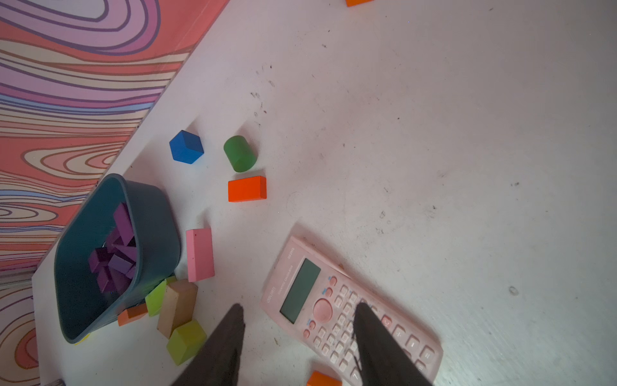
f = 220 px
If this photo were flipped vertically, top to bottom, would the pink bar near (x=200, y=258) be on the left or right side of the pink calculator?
left
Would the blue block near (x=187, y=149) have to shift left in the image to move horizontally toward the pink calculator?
no
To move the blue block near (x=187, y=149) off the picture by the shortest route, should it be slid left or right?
left
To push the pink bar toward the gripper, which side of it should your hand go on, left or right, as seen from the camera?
left
